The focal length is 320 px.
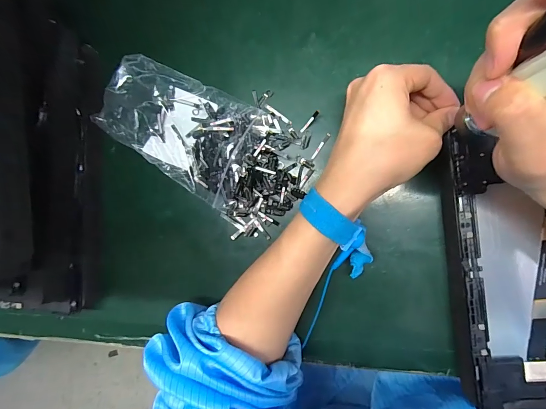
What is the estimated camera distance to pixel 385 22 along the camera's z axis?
28.3 cm

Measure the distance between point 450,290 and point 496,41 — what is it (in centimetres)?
21.0

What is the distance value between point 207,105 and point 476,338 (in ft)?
1.006

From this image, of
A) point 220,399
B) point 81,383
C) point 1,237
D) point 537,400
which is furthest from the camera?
point 81,383

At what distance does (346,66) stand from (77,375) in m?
1.388

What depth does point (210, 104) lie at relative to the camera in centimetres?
30.5

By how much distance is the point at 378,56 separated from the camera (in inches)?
11.04

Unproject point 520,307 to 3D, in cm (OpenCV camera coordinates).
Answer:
(19.9, 8.3, 25.0)

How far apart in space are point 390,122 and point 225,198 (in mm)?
152

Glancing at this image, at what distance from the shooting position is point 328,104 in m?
0.287

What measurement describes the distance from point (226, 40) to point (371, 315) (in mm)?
287

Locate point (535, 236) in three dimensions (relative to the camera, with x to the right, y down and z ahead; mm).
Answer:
(207, 26, 244)

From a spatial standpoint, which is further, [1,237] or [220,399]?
[220,399]

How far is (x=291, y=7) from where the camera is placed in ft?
0.958

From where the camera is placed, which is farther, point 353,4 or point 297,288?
point 353,4

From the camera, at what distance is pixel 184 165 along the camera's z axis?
0.973 ft

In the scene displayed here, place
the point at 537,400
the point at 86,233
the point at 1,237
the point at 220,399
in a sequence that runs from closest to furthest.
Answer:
1. the point at 1,237
2. the point at 220,399
3. the point at 537,400
4. the point at 86,233

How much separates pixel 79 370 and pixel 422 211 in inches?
53.52

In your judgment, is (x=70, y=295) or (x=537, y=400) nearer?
(x=537, y=400)

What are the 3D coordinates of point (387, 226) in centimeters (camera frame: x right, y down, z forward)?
(10.3, 2.0, 28.3)

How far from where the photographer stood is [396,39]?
0.283 meters

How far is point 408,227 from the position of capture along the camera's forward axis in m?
0.281

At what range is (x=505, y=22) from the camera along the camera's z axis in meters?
0.139
